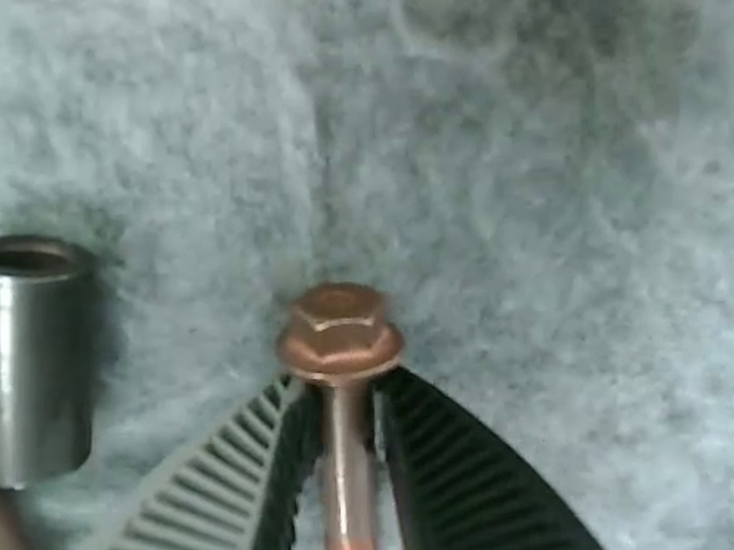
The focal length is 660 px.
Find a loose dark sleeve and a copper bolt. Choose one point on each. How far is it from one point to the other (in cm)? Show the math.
Loose dark sleeve: at (22, 354), depth ≈ 10.6 cm
Copper bolt: at (341, 338), depth ≈ 10.9 cm
Gap in the image plane ≈ 5.0 cm
Depth gap = 10.9 - 10.6 = 0.3 cm
Total distance = √(gap in the image plane² + depth gap²) = √(5.0² + 0.3²) = 5.0 cm
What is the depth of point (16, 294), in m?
0.10
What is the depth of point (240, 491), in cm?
9.3
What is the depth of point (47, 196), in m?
0.11
